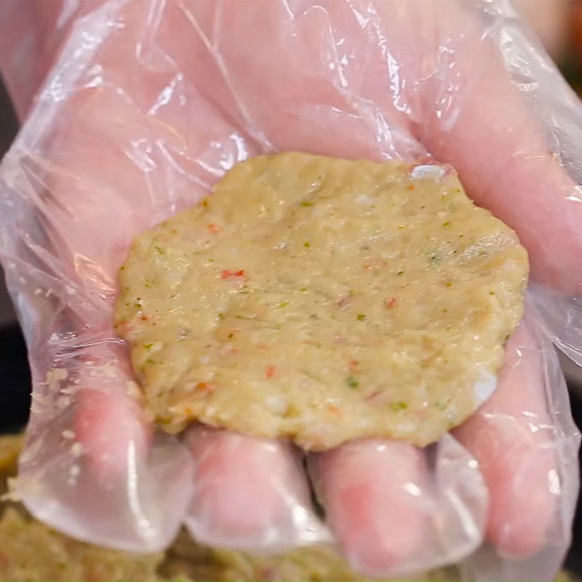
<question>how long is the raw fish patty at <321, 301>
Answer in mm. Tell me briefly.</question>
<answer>Maybe 76 mm.</answer>
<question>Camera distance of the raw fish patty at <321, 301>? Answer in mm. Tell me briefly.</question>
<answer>About 214 mm from the camera.</answer>
